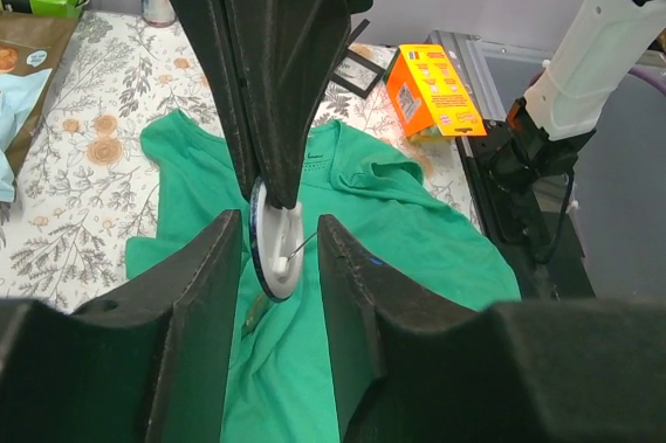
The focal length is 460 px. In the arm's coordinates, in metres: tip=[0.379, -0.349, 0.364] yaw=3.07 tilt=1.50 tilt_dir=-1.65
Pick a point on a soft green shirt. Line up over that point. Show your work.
Soft green shirt: at (357, 180)
Going straight down, the gripper lands at: (278, 222)
Gap right in the picture ≈ 0.144 m
Gap up in the picture ≈ 0.241 m
Picture right, in the arm's axes = (cos(yaw), sin(yaw)) = (cos(3.07), sin(3.07)) = (-0.997, 0.072)
Picture up, in the arm's axes = (-sin(yaw), cos(yaw)) = (-0.072, -0.997)
Move = gap right * picture right + gap up * picture up = 0.144 * (-0.997, 0.072) + 0.241 * (-0.072, -0.997) = (-0.161, -0.230) m
Target = tip + move = (0.379, -0.349) + (-0.161, -0.230) = (0.218, -0.579) m
Length of the move = sqrt((-0.161)^2 + (-0.230)^2) = 0.281 m
Lined up already (within 0.02 m)? 0.281 >= 0.02, so no
